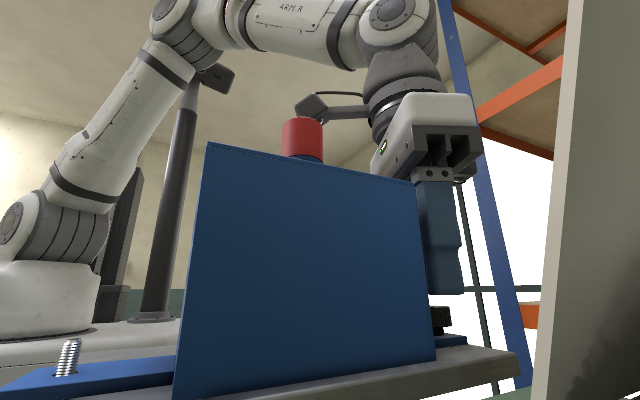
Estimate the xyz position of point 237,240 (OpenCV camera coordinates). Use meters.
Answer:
(-0.034, 0.017, 0.113)

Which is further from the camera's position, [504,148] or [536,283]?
[504,148]

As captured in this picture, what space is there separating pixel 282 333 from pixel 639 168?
13.0 cm

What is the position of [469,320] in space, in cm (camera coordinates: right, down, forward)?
(102.5, 82.6, 186.5)

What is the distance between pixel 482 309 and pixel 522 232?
0.561 m

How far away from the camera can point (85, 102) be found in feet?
8.041

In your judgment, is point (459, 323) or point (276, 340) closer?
point (276, 340)

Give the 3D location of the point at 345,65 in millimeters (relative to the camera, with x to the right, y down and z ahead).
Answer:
(29, -151, 305)

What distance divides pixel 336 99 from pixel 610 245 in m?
2.544

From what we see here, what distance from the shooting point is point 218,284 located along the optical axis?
0.344ft

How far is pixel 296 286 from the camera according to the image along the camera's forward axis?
118 millimetres

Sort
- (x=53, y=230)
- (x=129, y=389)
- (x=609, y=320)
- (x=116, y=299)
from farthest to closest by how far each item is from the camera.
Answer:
(x=116, y=299), (x=53, y=230), (x=129, y=389), (x=609, y=320)

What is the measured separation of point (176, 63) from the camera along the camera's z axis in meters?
0.438

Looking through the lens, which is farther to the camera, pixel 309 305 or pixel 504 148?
pixel 504 148

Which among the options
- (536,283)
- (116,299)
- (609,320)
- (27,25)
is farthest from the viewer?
(27,25)

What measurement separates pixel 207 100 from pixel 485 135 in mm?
2380

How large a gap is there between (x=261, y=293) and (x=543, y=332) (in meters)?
0.090

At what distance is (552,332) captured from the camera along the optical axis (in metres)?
0.063

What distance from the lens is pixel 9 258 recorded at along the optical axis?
1.283 feet

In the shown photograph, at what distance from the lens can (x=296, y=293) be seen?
11.7 cm

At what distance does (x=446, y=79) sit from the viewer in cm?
222.7

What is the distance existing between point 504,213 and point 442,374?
197.2cm

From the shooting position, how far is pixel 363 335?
0.125m
